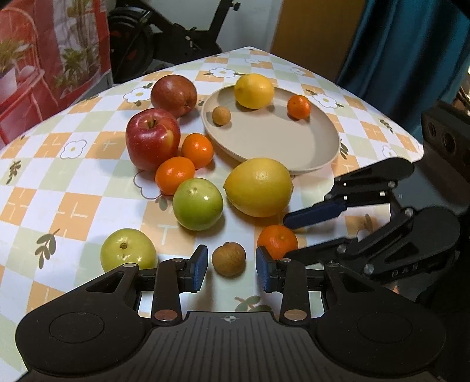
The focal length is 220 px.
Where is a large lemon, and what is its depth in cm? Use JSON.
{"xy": [258, 187], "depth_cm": 18.3}
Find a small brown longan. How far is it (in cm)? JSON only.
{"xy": [228, 259], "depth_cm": 16.9}
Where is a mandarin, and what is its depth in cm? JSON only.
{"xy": [298, 106], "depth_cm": 30.0}
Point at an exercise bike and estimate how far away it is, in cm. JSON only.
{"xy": [164, 38], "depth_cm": 95.0}
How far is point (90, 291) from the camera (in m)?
0.07
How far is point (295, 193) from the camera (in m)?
0.24
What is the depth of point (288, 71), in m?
0.46
